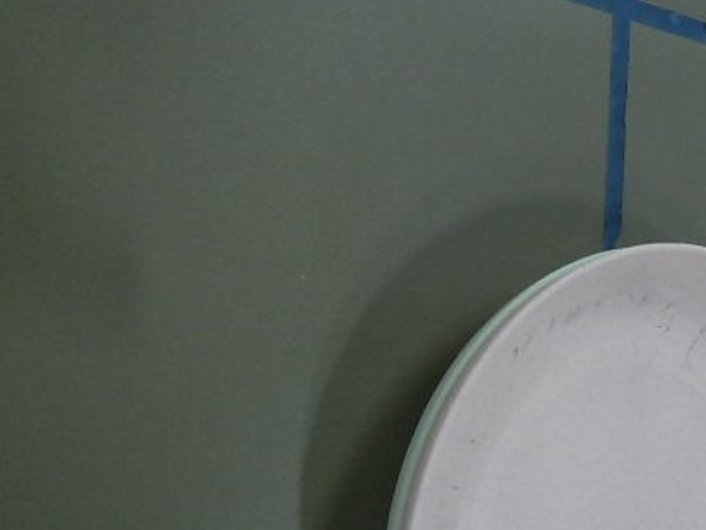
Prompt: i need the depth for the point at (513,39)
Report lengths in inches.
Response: 12.2 inches.

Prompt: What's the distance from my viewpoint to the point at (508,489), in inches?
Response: 11.4 inches.

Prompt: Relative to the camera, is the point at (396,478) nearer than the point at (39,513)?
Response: No.

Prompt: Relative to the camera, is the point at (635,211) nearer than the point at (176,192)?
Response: No.

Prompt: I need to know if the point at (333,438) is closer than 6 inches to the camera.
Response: No.

